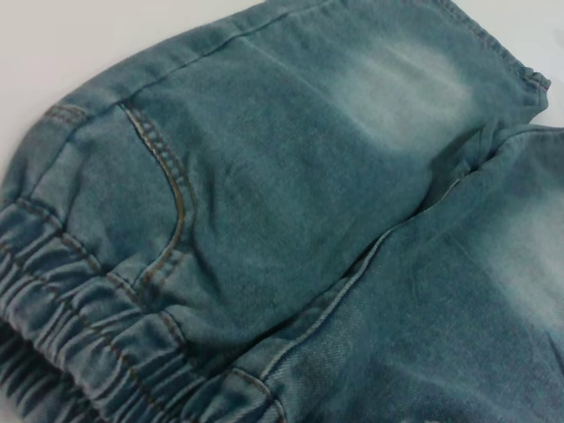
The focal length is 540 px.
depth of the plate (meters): not in frame
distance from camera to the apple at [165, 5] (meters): not in the image
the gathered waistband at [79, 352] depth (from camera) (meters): 0.205
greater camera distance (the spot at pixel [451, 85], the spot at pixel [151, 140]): spot at pixel [451, 85]
